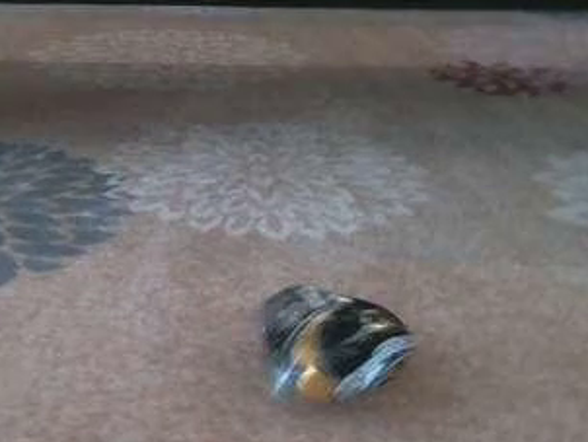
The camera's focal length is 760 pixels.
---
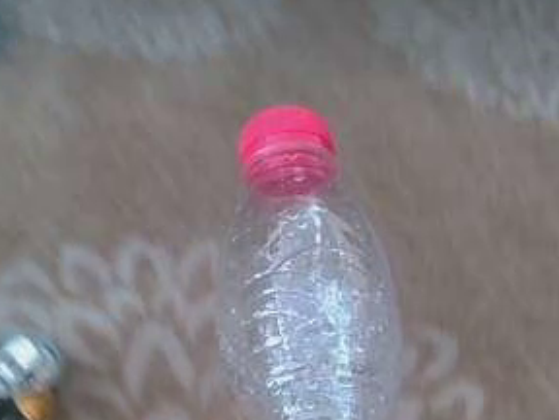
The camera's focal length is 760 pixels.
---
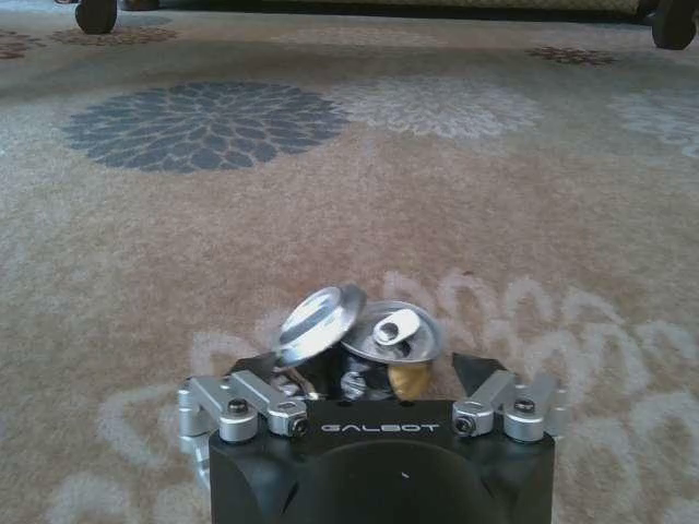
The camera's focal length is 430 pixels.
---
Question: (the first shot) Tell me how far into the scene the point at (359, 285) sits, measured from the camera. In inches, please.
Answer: 23.6

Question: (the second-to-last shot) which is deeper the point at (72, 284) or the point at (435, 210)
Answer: point at (435, 210)

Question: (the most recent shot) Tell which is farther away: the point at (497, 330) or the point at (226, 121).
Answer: point at (226, 121)

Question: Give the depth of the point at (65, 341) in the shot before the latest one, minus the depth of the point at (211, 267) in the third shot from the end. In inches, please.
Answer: -4.1

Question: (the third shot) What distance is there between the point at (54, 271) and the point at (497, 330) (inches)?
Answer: 12.5

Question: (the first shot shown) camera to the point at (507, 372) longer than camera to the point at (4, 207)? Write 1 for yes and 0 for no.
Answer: 0

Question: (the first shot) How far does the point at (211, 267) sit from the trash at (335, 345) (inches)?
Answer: 7.3

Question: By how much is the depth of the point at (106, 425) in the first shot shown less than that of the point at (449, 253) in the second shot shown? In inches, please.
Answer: 8.3

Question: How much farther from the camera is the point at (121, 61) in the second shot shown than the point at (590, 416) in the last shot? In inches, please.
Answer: 23.5

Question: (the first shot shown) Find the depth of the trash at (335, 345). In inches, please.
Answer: 17.6

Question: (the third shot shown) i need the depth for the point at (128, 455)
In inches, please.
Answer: 8.0

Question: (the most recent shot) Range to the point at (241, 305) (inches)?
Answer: 11.4

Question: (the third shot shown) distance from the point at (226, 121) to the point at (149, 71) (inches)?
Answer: 13.4

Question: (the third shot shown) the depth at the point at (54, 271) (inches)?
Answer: 12.3

